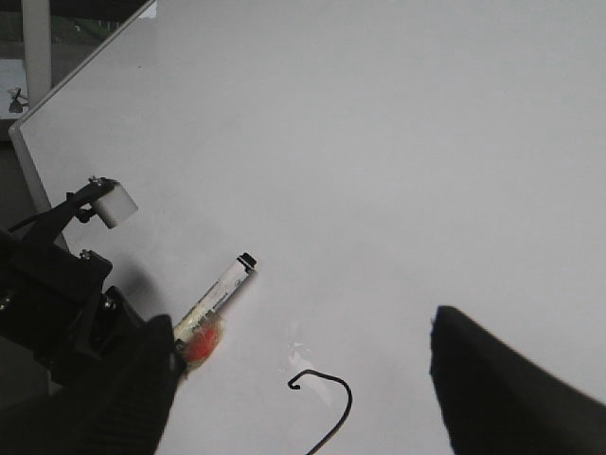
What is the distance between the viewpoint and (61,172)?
0.62m

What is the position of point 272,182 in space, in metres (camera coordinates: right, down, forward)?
(-0.032, -0.032, 0.424)

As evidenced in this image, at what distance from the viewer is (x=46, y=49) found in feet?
2.47

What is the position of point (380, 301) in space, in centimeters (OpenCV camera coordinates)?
(5.0, 5.7, 31.3)

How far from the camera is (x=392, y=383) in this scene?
0.925 feet

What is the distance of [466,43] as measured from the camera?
1.327ft

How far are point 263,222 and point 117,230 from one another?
18.6cm

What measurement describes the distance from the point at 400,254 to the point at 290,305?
8.9 cm

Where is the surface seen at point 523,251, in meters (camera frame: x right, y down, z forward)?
(0.134, 0.021, 0.288)

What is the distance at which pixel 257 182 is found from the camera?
433mm

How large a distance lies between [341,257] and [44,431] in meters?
0.29

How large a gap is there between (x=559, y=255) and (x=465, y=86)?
165mm

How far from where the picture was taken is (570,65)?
0.34 m

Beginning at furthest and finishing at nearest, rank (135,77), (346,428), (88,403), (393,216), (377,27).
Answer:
(135,77)
(377,27)
(393,216)
(346,428)
(88,403)

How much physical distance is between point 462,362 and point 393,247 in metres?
0.23

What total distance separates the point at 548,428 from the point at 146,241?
44.0 centimetres

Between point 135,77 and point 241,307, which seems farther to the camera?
point 135,77

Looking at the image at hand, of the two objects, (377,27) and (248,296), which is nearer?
(248,296)

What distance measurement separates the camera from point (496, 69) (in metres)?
0.37

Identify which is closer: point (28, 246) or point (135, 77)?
point (28, 246)

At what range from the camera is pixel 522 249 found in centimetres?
28.9

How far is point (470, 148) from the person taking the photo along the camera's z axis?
1.134 ft

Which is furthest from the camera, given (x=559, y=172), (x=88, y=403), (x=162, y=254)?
(x=162, y=254)
